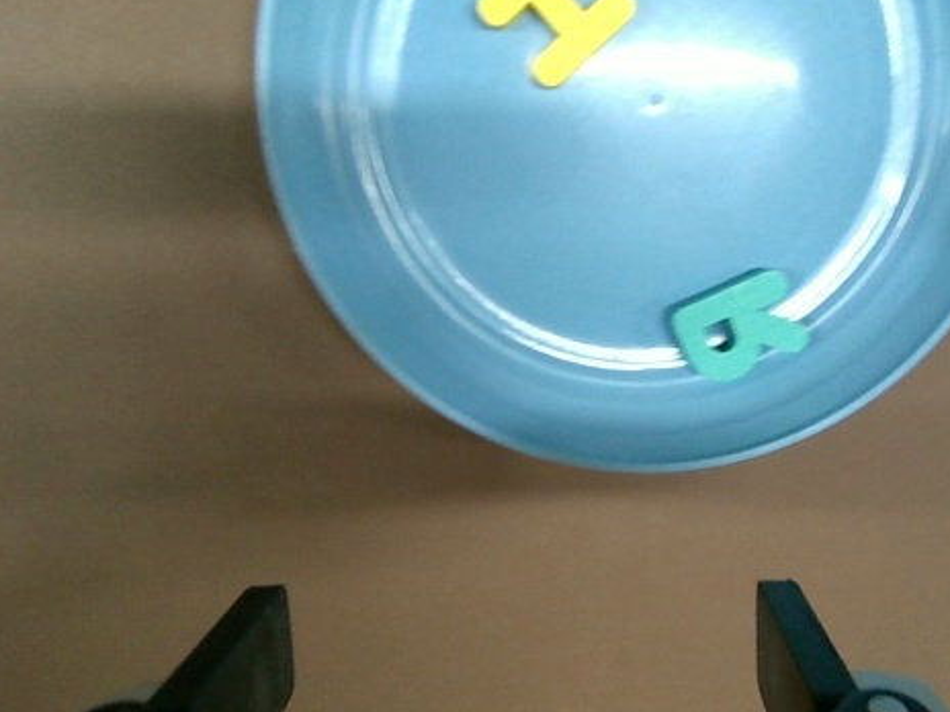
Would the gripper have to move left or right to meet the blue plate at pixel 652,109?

right

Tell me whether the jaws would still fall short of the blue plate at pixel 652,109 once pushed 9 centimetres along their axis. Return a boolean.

False

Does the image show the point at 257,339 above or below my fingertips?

Above

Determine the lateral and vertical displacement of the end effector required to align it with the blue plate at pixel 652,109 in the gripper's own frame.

Right by 3.1 centimetres and up by 10.6 centimetres

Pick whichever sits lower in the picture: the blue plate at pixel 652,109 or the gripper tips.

The gripper tips

